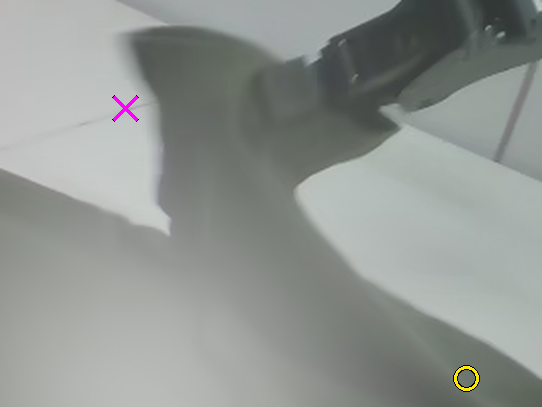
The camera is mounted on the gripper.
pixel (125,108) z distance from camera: 70 cm
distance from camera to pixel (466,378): 47 cm
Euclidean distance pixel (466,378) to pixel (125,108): 31 cm
